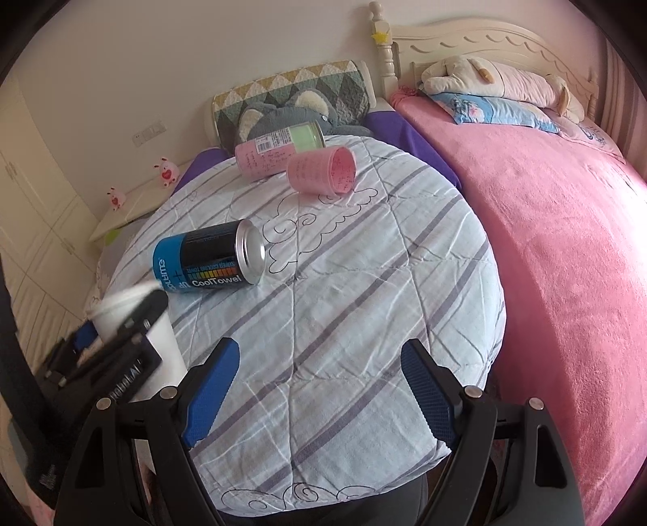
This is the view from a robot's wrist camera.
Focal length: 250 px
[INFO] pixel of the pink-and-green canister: 279,152
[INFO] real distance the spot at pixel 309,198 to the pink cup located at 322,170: 2 inches.
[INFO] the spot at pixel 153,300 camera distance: 6 inches.
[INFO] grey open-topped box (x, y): Not found.
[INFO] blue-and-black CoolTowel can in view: YES.
